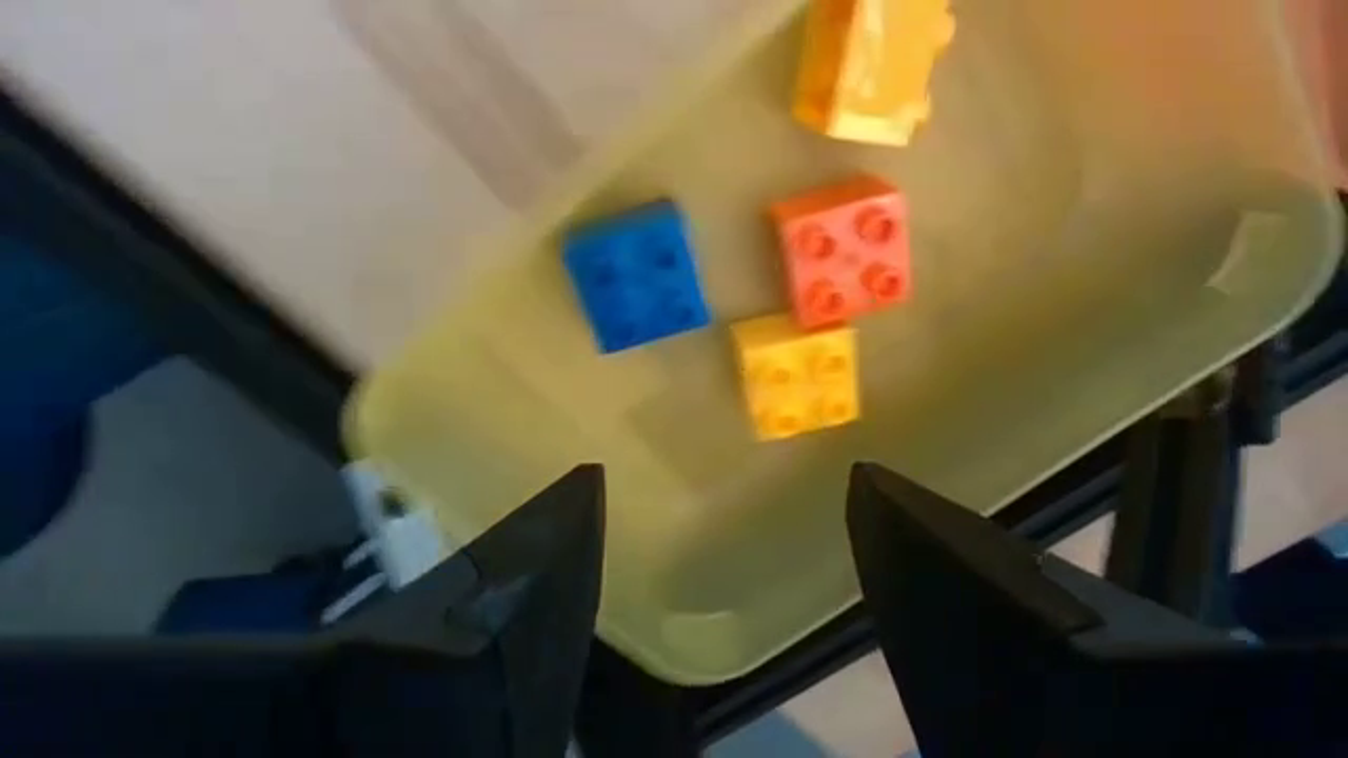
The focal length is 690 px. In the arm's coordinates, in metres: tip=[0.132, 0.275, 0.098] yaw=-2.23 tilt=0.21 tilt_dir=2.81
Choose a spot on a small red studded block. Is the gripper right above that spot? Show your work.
Small red studded block: pixel (845, 222)
Where the gripper would land: (691, 282)
Offset right in the image ~ 0.040 m
Offset up in the image ~ 0.015 m
Image right, in the arm's axes = (cos(yaw), sin(yaw)) = (cos(-2.23), sin(-2.23)) = (-0.612, -0.790)
Image up, in the arm's axes = (-sin(yaw), cos(yaw)) = (0.790, -0.612)
Move = offset right * image right + offset up * image up = 0.040 * (-0.612, -0.790) + 0.015 * (0.790, -0.612) = (-0.013, -0.041) m
Target = tip + move = (0.132, 0.275) + (-0.013, -0.041) = (0.119, 0.234) m
Distance to move = sqrt((-0.013)**2 + (-0.041)**2) = 0.043 m
Lined up (within 0.02 m)? 0.043 >= 0.02, so no
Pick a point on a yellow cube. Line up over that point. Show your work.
Yellow cube: pixel (797, 365)
Where the gripper would land: (691, 282)
Offset right in the image ~ 0.030 m
Offset up in the image ~ -0.025 m
Image right, in the arm's axes = (cos(yaw), sin(yaw)) = (cos(-2.23), sin(-2.23)) = (-0.612, -0.790)
Image up, in the arm's axes = (-sin(yaw), cos(yaw)) = (0.790, -0.612)
Move = offset right * image right + offset up * image up = 0.030 * (-0.612, -0.790) + (-0.025) * (0.790, -0.612) = (-0.038, -0.008) m
Target = tip + move = (0.132, 0.275) + (-0.038, -0.008) = (0.094, 0.267) m
Distance to move = sqrt((-0.038)**2 + (-0.008)**2) = 0.039 m
Lined up before moving (within 0.02 m)? 0.039 >= 0.02, so no
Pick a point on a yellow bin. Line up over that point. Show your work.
Yellow bin: pixel (1111, 169)
Where the gripper would land: (691, 282)
Offset right in the image ~ 0.121 m
Offset up in the image ~ 0.023 m
Image right, in the arm's axes = (cos(yaw), sin(yaw)) = (cos(-2.23), sin(-2.23)) = (-0.612, -0.790)
Image up, in the arm's axes = (-sin(yaw), cos(yaw)) = (0.790, -0.612)
Move = offset right * image right + offset up * image up = 0.121 * (-0.612, -0.790) + 0.023 * (0.790, -0.612) = (-0.056, -0.110) m
Target = tip + move = (0.132, 0.275) + (-0.056, -0.110) = (0.076, 0.165) m
Distance to move = sqrt((-0.056)**2 + (-0.110)**2) = 0.123 m
Lined up before moving (within 0.02 m)? 0.123 >= 0.02, so no
